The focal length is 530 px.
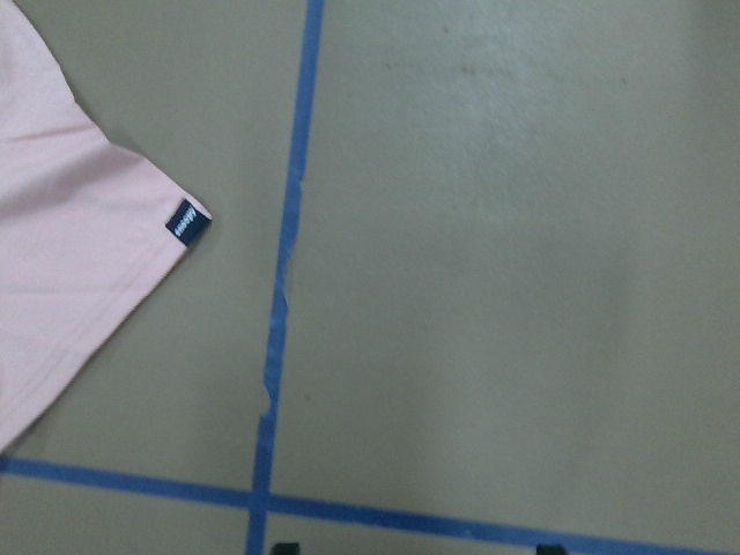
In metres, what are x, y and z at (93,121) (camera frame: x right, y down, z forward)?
(-0.141, -0.078, 0.270)

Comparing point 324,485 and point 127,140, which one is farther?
point 127,140

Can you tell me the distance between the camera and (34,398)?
25.2cm

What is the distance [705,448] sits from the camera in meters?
0.236

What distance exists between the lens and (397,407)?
9.70 inches

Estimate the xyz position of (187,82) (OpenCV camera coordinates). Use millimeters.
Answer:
(-93, -98, 271)

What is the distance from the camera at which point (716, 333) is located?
0.241m

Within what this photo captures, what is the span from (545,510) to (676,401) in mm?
76

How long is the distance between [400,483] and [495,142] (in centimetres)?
16.6

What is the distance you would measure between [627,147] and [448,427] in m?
0.156

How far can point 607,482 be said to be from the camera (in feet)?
0.779

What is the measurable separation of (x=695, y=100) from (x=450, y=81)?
0.116 meters

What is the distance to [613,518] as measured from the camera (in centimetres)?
23.6

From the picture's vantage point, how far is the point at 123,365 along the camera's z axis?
256 millimetres

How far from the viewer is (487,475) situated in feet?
0.791

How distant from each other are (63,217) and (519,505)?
257 mm

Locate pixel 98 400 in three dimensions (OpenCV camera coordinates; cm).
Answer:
(-13.0, 6.0, 25.5)

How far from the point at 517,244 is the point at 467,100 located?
0.246 feet

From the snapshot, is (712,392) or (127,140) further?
(127,140)

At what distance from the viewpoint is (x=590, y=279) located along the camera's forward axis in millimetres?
247
